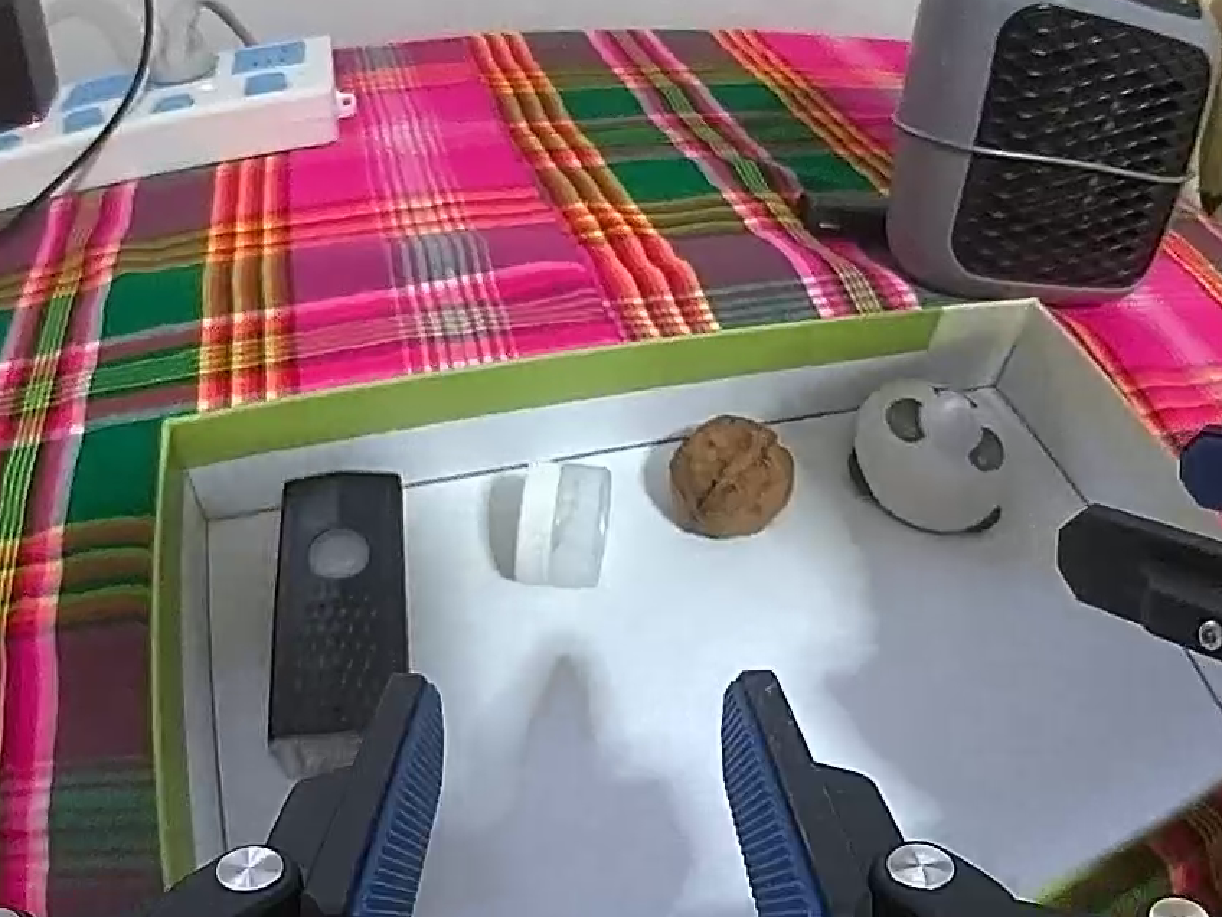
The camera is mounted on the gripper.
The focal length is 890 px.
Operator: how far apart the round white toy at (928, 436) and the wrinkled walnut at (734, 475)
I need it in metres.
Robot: Straight line: 0.058 metres.
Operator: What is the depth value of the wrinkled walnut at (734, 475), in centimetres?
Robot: It's roughly 19.9 centimetres from the lens.
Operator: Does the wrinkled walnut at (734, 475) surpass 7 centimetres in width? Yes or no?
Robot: No
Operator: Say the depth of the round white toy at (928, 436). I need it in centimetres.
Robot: Roughly 21.6 centimetres from the viewpoint.
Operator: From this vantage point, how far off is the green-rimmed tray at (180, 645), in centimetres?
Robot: 15.9 centimetres from the camera.
